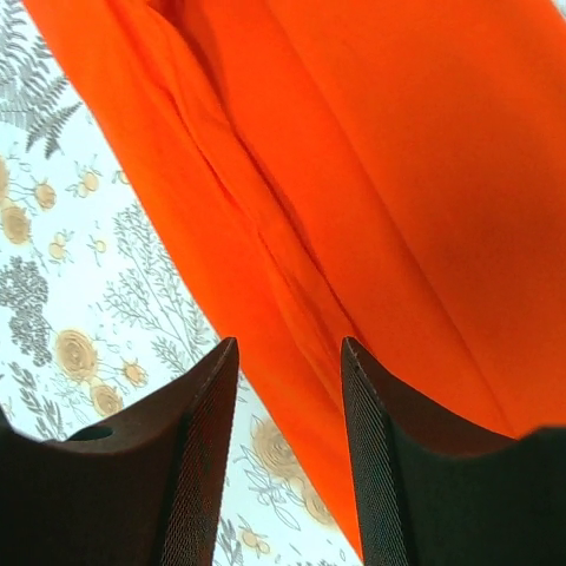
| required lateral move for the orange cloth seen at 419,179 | right |
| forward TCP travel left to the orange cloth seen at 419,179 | 4.0 inches |
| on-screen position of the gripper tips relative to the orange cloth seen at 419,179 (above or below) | below |
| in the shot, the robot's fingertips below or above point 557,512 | above |
